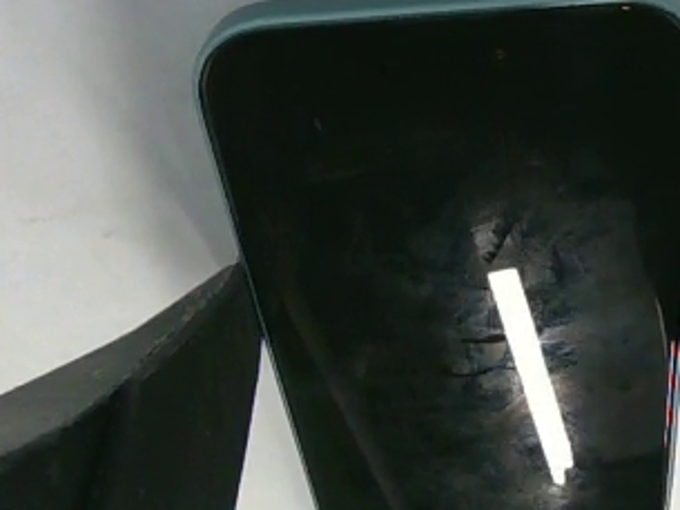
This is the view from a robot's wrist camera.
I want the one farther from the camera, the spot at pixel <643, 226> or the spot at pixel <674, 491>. spot at pixel <674, 491>
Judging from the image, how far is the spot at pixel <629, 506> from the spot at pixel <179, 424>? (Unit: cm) 10.3
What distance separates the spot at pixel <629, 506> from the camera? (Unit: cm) 17.3
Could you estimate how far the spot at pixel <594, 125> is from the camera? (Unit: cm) 12.1
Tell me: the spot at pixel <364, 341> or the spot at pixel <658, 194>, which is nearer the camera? spot at pixel <658, 194>
